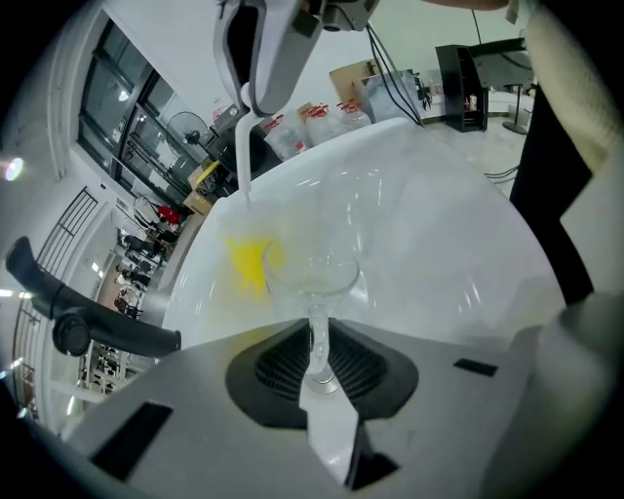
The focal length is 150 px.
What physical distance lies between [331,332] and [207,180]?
2.13 m

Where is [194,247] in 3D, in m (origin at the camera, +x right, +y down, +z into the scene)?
(-0.220, -0.002, 0.226)

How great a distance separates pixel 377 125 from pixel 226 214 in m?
0.30

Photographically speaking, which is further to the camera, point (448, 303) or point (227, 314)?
point (227, 314)

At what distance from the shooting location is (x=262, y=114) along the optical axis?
0.08 m

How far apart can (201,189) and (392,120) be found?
7.329 feet

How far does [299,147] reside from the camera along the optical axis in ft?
3.82

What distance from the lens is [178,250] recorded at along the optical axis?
2346mm

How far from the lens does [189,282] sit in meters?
0.18

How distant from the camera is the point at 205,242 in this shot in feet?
0.73

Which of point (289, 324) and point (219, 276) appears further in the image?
point (219, 276)

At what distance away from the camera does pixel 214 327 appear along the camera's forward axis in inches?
5.10

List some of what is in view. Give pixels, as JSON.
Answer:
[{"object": "clear cup", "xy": [313, 275]}, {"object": "white sink", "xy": [448, 234]}]

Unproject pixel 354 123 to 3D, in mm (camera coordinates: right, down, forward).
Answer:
(351, -1105, 1046)

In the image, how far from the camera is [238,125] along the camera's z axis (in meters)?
0.08

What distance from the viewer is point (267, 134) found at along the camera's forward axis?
1118 mm

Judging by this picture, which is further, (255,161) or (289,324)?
(255,161)

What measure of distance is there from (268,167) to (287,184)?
1445mm
